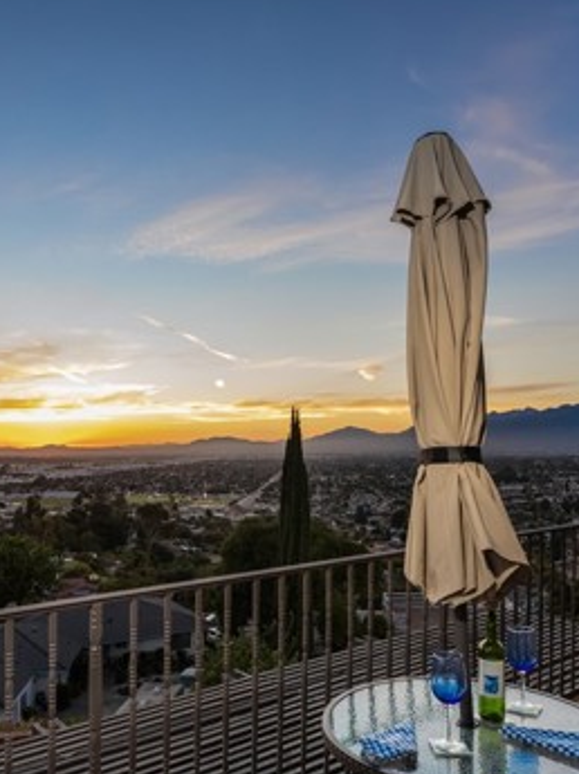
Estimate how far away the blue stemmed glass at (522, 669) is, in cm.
232.0
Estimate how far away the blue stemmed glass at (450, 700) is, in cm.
205.8
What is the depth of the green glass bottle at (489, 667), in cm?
217.2
